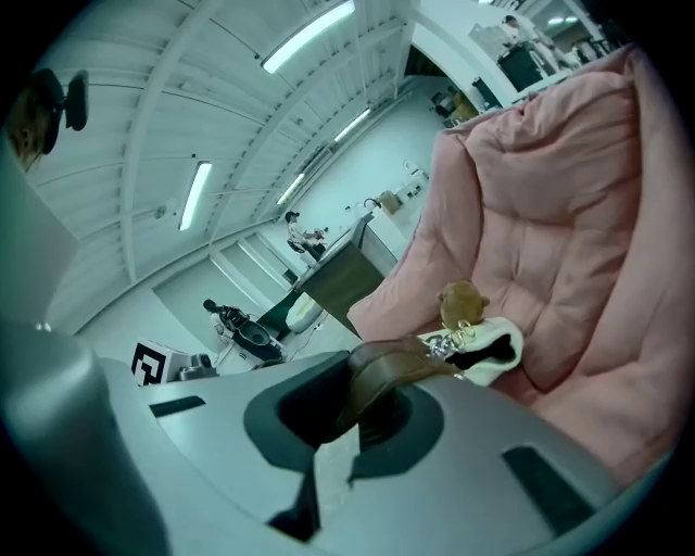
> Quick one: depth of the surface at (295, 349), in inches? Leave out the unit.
92.9
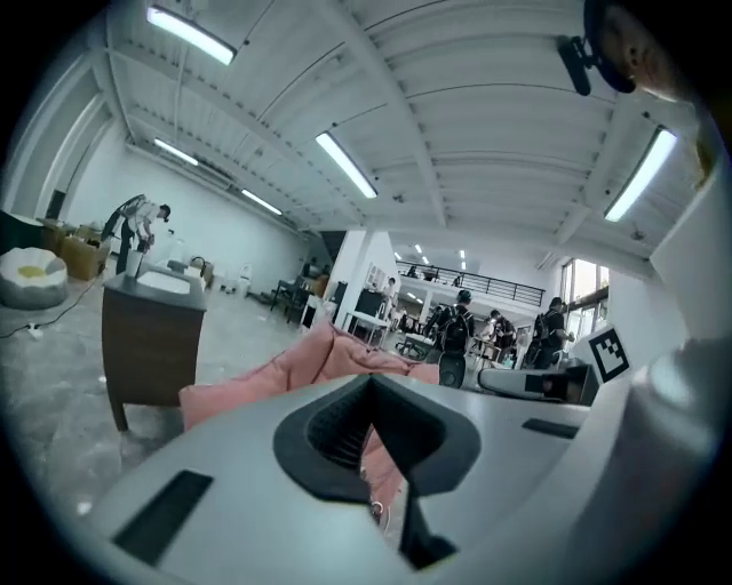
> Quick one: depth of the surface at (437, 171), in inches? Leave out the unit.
73.7
